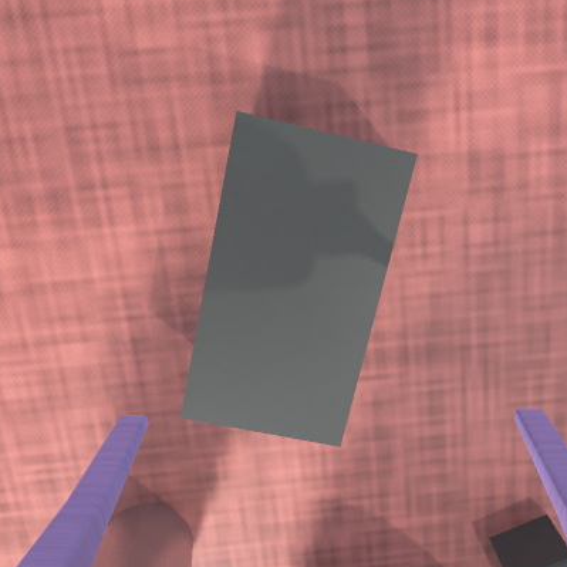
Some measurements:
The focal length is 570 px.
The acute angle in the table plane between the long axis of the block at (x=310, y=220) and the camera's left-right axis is 78°.
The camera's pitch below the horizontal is 75°.
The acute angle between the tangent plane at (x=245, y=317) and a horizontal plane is 0°.
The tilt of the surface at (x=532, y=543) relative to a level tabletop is 90°.
